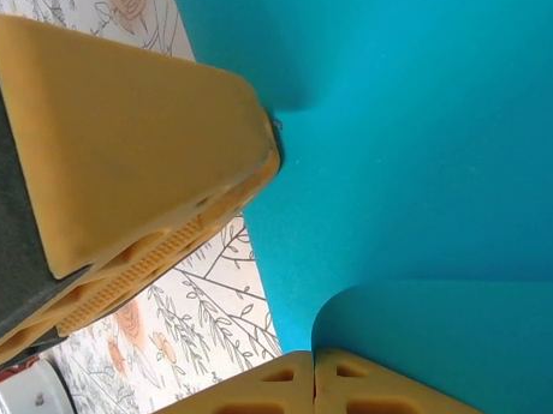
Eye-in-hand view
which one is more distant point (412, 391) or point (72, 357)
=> point (72, 357)
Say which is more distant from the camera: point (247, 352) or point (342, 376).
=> point (247, 352)
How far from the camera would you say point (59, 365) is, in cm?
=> around 44.2 centimetres
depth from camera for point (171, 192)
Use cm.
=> around 7.0 centimetres
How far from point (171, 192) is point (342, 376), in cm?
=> around 4.3 centimetres
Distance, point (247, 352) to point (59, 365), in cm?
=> around 37.2 centimetres
